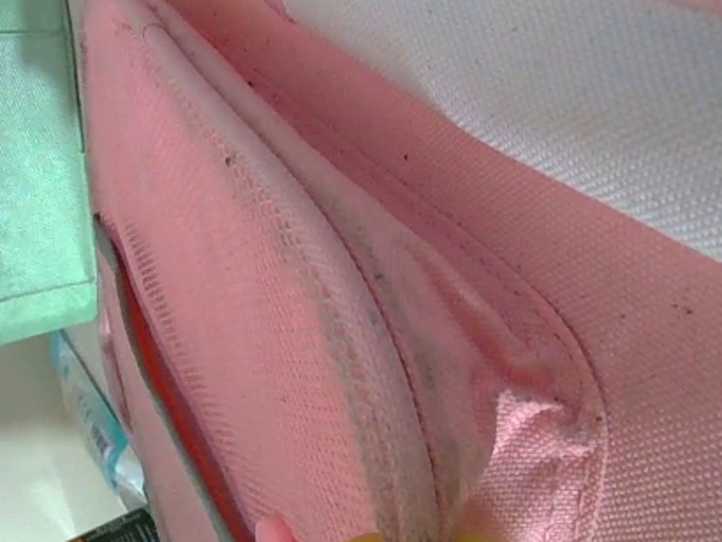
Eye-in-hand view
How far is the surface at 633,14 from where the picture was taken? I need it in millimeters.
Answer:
89 mm
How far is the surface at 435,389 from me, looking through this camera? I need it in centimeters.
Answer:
9.1 cm
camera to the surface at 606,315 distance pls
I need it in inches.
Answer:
4.2 in
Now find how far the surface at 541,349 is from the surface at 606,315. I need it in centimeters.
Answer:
1.1 cm
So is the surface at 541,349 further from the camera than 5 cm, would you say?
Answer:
Yes
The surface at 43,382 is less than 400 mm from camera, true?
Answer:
No
